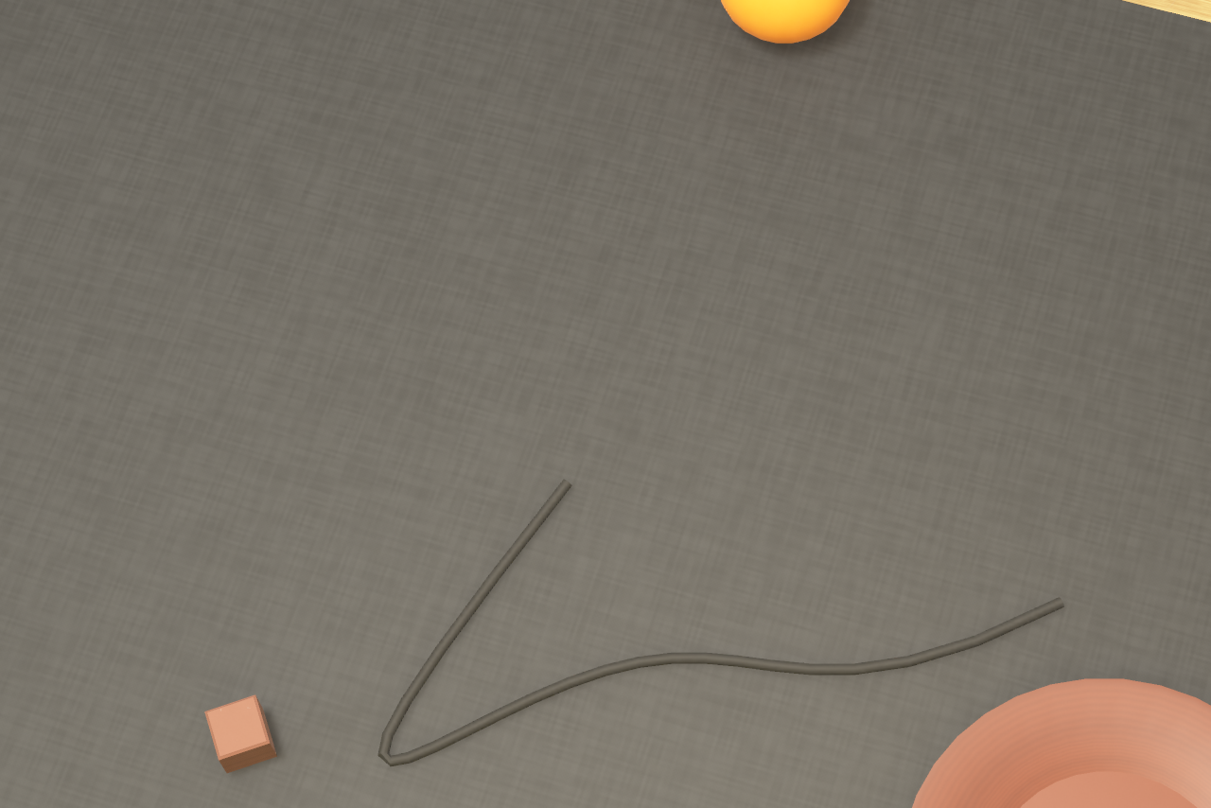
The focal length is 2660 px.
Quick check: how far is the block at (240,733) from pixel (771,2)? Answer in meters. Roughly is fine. about 0.5 metres
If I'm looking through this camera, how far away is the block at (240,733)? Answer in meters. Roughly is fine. about 1.4 metres
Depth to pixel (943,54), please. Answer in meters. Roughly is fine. about 1.5 metres
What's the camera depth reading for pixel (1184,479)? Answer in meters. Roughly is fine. about 1.4 metres
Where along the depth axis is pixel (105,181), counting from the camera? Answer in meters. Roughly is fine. about 1.5 metres
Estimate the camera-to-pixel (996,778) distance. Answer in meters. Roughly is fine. about 1.4 metres
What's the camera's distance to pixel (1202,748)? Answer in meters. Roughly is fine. about 1.4 metres
